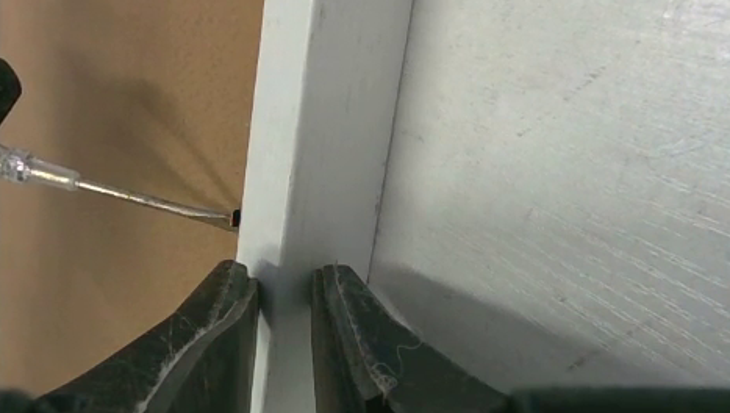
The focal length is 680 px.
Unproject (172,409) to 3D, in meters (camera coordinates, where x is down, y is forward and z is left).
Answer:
(0.021, 0.068, 0.020)

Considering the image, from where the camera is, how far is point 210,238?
186 millimetres

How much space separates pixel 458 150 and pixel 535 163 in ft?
0.06

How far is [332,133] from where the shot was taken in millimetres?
139

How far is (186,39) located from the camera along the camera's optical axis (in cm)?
18.9

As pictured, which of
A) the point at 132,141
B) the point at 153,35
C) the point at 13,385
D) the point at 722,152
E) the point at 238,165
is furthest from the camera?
the point at 13,385

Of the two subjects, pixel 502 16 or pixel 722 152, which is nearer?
pixel 722 152

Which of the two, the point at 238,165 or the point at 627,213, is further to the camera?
the point at 238,165

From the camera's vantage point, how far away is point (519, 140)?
12.5 centimetres

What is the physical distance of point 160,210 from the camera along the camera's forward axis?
0.21 m

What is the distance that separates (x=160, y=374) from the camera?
81 millimetres

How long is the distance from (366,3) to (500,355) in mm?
73

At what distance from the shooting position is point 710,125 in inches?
3.92

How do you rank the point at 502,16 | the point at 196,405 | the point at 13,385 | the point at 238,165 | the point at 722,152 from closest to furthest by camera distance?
the point at 196,405 → the point at 722,152 → the point at 502,16 → the point at 238,165 → the point at 13,385

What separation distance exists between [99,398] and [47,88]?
273 millimetres

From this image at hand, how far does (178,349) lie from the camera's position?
0.09m

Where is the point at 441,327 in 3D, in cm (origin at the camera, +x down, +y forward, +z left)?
(2.5, 14.3, -1.5)

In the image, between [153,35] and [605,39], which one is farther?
[153,35]

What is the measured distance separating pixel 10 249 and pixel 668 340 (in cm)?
38.7

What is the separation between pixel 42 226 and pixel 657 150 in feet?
0.99

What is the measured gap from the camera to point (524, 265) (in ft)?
0.41

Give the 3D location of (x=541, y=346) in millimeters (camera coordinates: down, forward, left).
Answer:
(25, 124, -31)

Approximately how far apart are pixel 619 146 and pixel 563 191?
1.3cm
